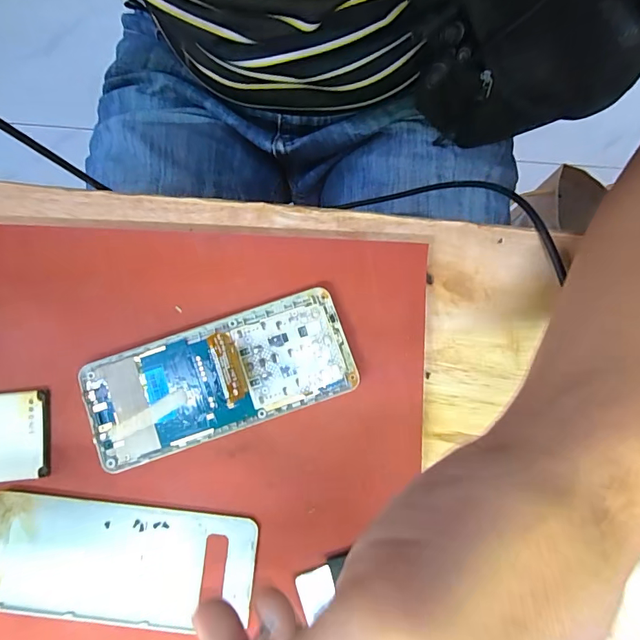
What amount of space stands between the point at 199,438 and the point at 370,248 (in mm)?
122

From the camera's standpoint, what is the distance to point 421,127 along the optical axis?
0.360 m

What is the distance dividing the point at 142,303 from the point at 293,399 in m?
0.087

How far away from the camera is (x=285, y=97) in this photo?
358mm

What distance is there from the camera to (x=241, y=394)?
181 mm

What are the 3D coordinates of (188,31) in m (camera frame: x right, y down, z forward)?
(-0.096, -0.211, 0.304)

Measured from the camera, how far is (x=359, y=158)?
0.386m

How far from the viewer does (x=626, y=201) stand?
7.27 inches

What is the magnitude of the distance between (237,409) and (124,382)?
54mm

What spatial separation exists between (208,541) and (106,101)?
390 millimetres

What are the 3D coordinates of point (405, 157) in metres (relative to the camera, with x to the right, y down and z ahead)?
(0.072, -0.136, 0.358)

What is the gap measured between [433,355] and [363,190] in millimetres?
218

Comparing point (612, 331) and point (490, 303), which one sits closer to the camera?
point (612, 331)

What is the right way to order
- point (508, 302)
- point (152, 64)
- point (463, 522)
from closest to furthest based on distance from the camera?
point (463, 522)
point (508, 302)
point (152, 64)

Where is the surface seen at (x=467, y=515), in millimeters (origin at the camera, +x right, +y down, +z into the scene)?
(27, 37, 78)

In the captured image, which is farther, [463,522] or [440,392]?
[440,392]

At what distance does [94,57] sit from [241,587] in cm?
138.5

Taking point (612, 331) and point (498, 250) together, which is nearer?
point (612, 331)

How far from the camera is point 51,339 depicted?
0.192 meters

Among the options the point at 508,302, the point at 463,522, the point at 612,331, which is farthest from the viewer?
the point at 508,302

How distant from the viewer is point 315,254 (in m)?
0.204

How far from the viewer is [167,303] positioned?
19.6 centimetres

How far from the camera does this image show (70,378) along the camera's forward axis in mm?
185
